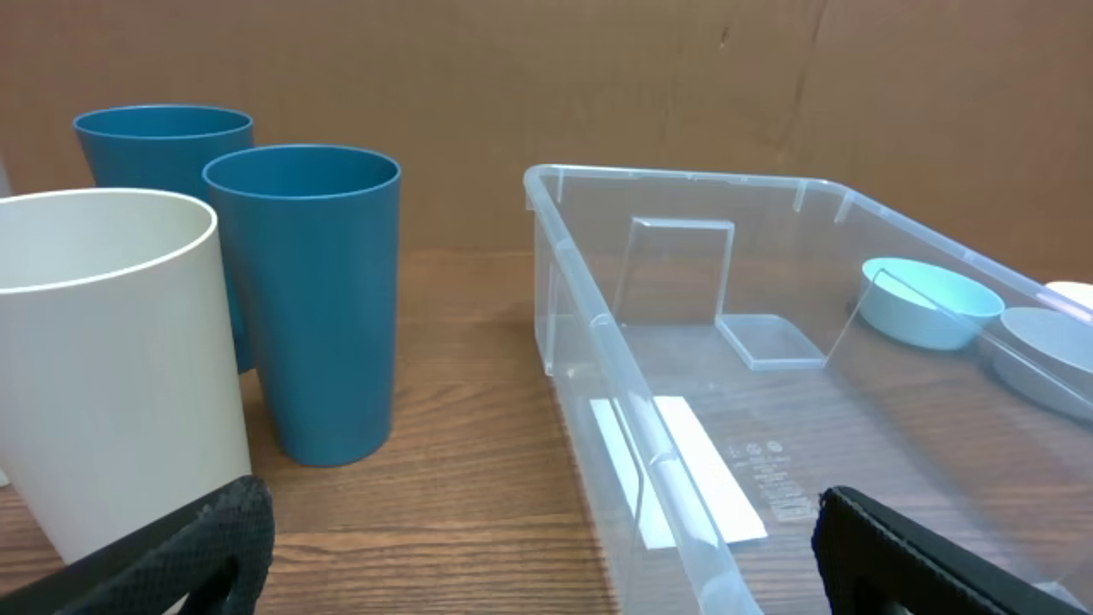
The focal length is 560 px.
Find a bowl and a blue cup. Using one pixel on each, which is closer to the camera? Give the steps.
Bowl: pixel (909, 287), depth ≈ 38.3 cm
Blue cup: pixel (328, 339), depth ≈ 27.7 cm
Depths: 27.7 < 38.3
Closer to the camera: blue cup
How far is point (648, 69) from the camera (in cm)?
55.2
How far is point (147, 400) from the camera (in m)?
0.18
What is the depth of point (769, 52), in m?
0.56
